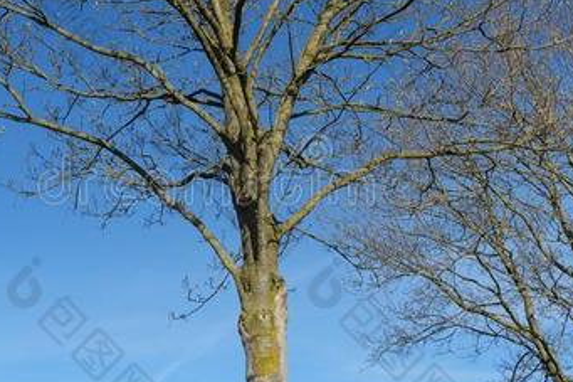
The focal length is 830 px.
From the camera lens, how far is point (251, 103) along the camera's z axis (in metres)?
6.07

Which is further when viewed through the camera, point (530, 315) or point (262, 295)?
point (530, 315)

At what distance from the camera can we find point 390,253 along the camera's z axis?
13.0 m

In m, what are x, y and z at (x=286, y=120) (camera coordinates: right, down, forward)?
(0.00, -0.56, 6.55)

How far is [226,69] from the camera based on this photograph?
6396 mm

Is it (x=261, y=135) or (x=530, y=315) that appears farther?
(x=530, y=315)

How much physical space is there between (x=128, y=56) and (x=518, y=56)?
5260mm

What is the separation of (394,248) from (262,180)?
7.38 m

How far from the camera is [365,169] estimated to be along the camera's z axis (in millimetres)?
6507

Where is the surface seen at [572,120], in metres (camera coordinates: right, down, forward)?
(2.74, -0.68, 8.21)

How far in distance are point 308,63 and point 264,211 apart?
4.77 ft

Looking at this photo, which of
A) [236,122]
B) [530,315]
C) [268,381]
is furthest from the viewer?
[530,315]

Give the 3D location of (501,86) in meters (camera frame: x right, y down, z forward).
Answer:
(2.60, -1.27, 10.26)

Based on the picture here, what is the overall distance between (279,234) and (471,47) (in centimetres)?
226

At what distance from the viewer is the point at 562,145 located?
6.76 m

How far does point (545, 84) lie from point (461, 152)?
528 cm

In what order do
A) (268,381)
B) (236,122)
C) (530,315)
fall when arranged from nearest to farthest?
1. (268,381)
2. (236,122)
3. (530,315)

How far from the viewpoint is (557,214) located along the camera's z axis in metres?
12.4

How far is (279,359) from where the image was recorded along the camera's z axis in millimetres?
5515

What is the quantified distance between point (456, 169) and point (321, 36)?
4978 millimetres

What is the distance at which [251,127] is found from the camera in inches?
239

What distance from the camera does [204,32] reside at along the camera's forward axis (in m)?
6.32

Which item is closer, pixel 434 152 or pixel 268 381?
pixel 268 381
